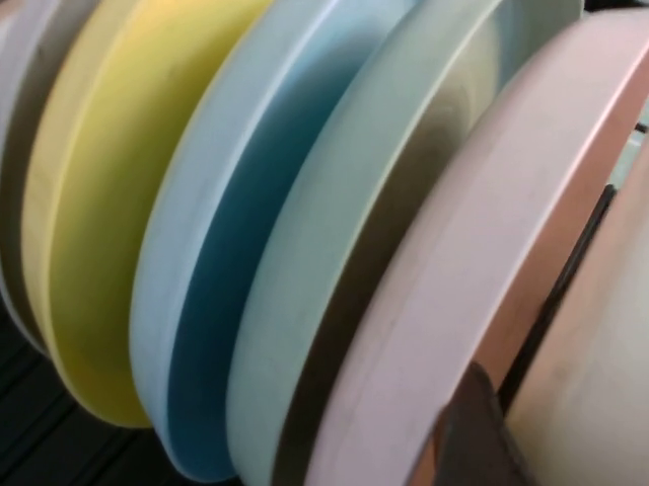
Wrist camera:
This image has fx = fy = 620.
What is the true 3D distance from the pink plate at (487, 254) to point (545, 415)? Reply in plain English. Answer: Measured point to point, the pink plate at (487, 254) and point (545, 415) are 2.7 cm apart.
The pink plate at (487, 254) is how far from the camera? Reply in plain English. Answer: The pink plate at (487, 254) is at a depth of 9.9 cm.
Which of the two, the white plate at (598, 354) or point (9, 428), is further from the camera? Reply in plain English. Answer: Seen from the camera, of the white plate at (598, 354) and point (9, 428) the further one is point (9, 428).
Depth estimate for point (545, 415), please. Reply in plain English. Answer: In camera coordinates, point (545, 415) has a depth of 9.8 cm.
Guess how far point (493, 460) is from the lens. Reply in plain English. Answer: Relative to the camera, point (493, 460) sits at a depth of 7.9 cm.
Report the depth value at point (296, 300). Reply in plain English. Answer: The camera's distance to point (296, 300) comes out to 11.0 cm.
Which of point (48, 451) or point (332, 263) is the shorter distance from the camera? Reply in plain English. Answer: Of point (48, 451) and point (332, 263), the camera is closer to point (332, 263).
How far away does point (282, 275) sit from the point where this was shot? Reply in plain English. Answer: Point (282, 275) sits 11.3 cm from the camera.
